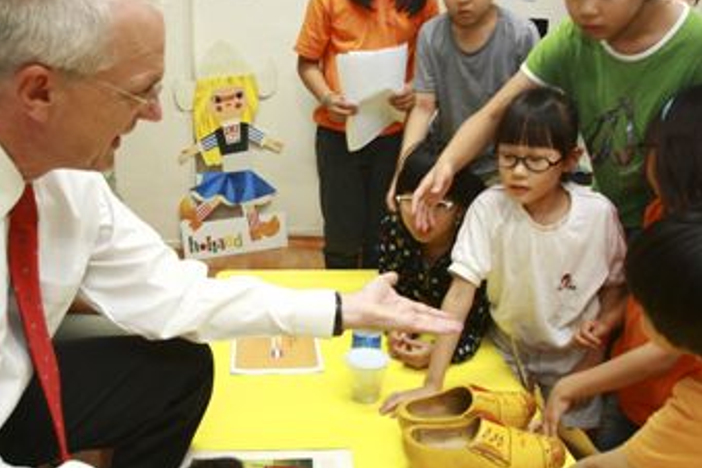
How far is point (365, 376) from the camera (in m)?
1.60
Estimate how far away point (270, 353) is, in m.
1.80
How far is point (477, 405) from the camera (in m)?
1.54
